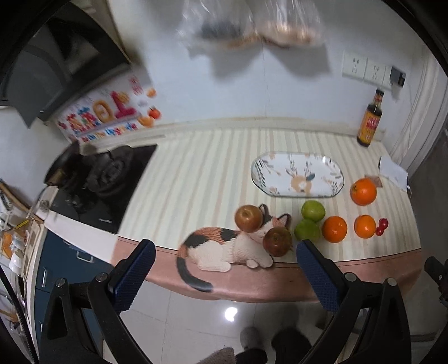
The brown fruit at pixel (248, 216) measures 63 millimetres across.
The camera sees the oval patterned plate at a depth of 476 millimetres.
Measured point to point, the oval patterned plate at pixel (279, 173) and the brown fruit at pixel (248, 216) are 187 millimetres apart.
